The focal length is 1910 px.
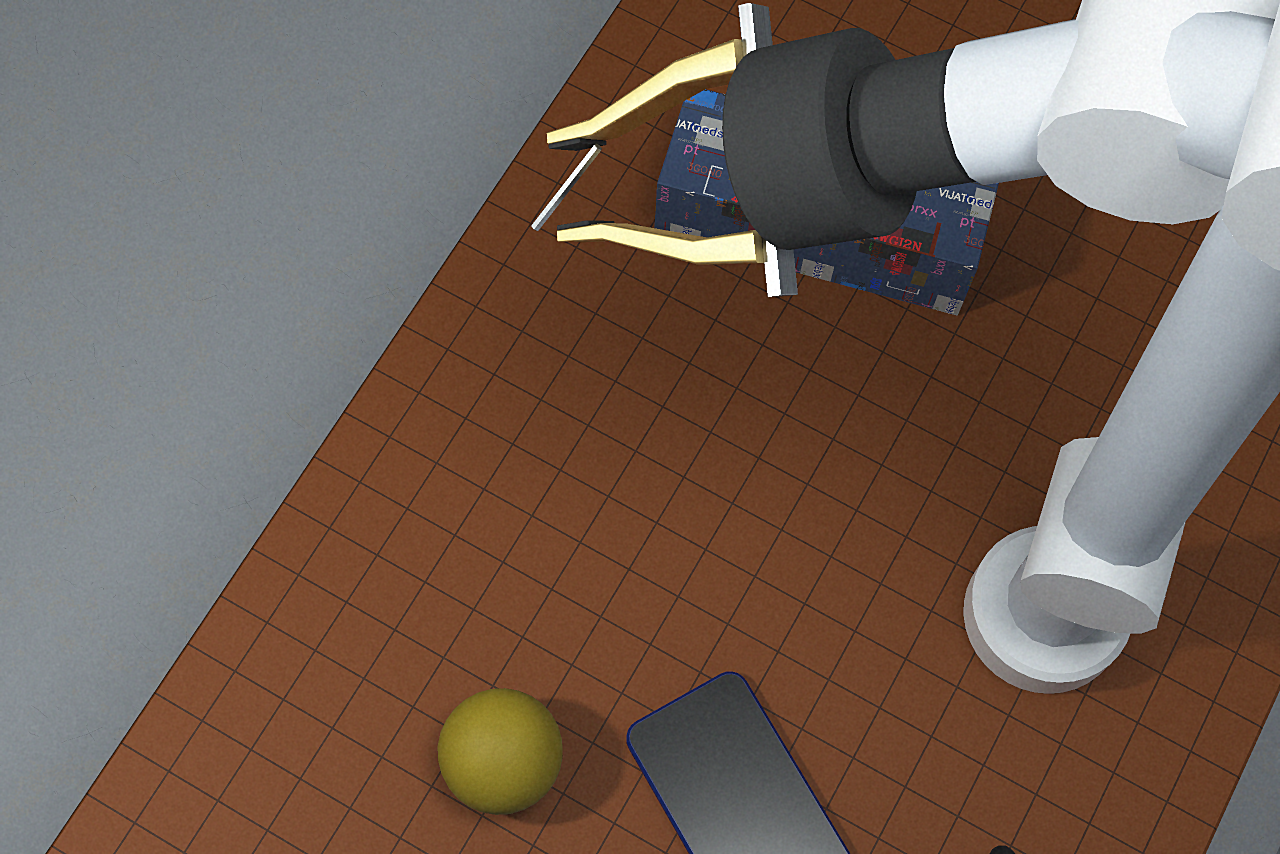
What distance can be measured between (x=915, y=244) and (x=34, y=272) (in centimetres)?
103.3

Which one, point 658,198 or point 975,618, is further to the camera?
point 658,198

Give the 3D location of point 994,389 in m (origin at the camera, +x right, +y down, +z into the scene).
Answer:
(0.211, -0.022, 1.135)

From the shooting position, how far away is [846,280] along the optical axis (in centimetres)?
115.0

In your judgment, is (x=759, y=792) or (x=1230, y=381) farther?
(x=759, y=792)

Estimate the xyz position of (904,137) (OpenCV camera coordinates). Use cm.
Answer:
(9.6, -10.5, 69.1)

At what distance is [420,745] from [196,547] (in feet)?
2.397

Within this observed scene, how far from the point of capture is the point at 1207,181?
0.639 meters

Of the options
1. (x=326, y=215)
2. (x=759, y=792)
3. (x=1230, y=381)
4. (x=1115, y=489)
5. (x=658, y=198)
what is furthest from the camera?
(x=326, y=215)

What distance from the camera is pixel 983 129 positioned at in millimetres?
673

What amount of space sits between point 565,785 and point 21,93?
114.4 cm

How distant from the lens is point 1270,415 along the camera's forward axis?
3.717 ft

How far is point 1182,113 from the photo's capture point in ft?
2.018

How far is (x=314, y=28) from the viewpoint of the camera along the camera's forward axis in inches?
75.61

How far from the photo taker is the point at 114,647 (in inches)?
66.55

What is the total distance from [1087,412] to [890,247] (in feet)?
0.518

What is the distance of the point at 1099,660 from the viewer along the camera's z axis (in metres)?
1.042
